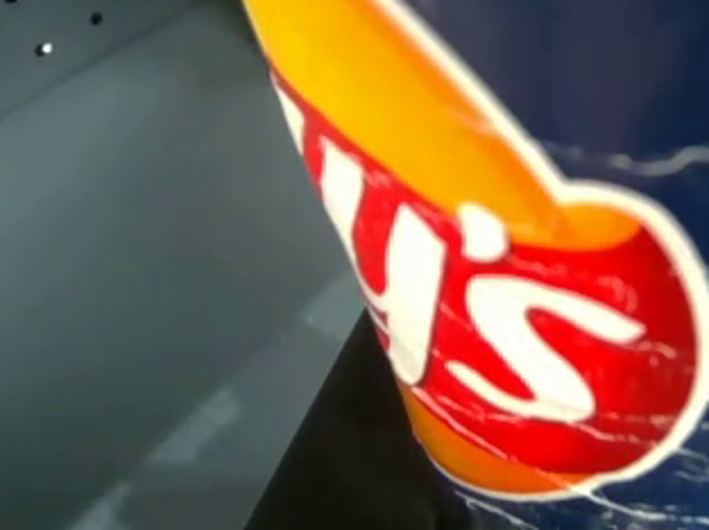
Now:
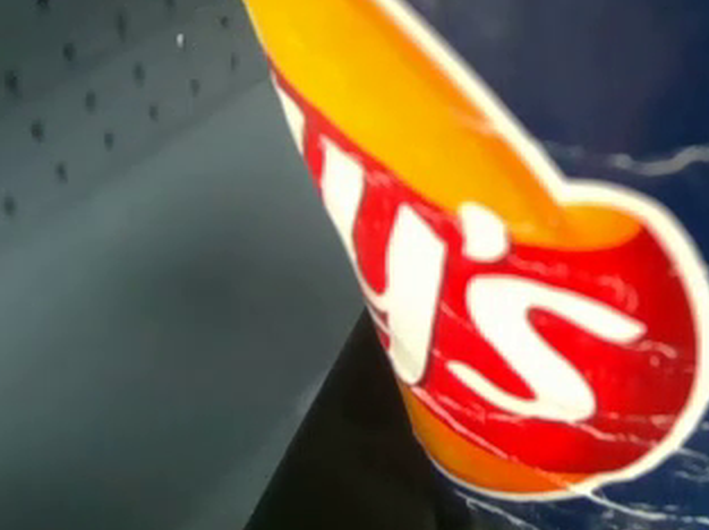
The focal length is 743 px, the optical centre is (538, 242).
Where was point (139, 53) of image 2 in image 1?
out of view
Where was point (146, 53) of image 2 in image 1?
out of view
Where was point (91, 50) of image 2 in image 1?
out of view
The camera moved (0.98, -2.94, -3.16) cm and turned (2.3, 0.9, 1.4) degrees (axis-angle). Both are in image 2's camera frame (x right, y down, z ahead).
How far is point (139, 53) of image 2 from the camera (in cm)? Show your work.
In image 1: out of view, so can't triangulate
Depth ≈ 32.5 cm
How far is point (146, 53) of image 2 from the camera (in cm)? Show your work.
In image 1: out of view, so can't triangulate
Depth ≈ 32.9 cm
